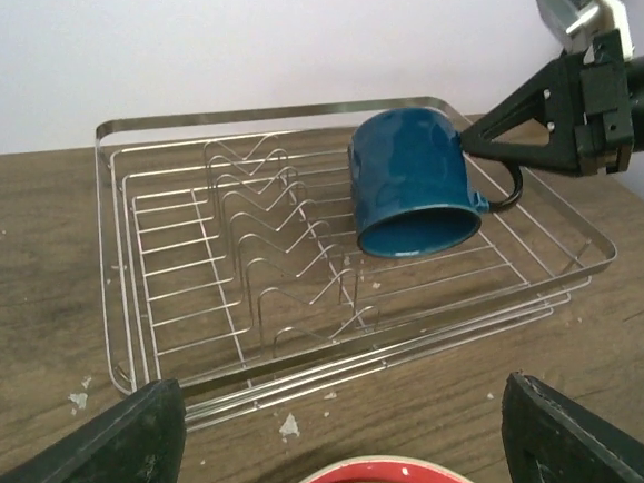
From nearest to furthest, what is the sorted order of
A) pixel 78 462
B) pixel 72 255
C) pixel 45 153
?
pixel 78 462 < pixel 72 255 < pixel 45 153

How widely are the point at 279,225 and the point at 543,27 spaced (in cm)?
57.3

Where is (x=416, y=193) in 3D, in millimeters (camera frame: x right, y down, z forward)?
(60, -31, 275)

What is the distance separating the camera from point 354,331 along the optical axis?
0.414 meters

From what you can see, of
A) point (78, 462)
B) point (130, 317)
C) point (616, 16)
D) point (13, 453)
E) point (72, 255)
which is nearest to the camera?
point (78, 462)

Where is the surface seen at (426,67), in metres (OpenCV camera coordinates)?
(0.166, -0.276, 0.685)

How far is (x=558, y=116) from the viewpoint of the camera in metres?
0.259

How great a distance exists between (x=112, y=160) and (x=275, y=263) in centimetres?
26.6

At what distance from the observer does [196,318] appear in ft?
1.332

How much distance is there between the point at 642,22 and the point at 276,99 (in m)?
0.581

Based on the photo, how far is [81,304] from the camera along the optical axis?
0.406m

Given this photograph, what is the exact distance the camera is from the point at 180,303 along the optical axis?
0.417 meters

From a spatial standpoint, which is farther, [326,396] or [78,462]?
[326,396]

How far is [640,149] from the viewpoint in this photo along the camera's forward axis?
0.834 ft

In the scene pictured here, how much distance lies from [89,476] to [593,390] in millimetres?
445

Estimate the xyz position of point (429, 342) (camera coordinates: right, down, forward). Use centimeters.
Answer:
(10.3, 9.6, 41.1)

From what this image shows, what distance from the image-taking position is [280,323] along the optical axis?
1.352ft

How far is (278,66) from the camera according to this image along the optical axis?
23.69 inches

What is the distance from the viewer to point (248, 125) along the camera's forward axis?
0.646 m

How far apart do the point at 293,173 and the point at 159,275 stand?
0.235m

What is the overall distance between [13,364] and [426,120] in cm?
37.3

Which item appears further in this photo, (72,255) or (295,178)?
(295,178)
